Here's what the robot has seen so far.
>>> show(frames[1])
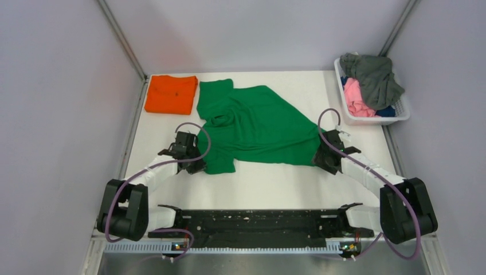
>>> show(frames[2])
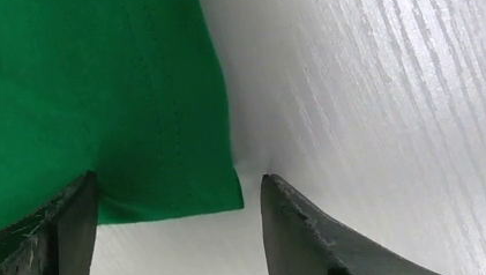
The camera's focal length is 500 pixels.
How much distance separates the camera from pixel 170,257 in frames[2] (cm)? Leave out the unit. 16.5
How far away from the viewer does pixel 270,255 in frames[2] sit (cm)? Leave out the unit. 13.8
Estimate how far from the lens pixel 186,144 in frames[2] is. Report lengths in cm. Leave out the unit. 14.8
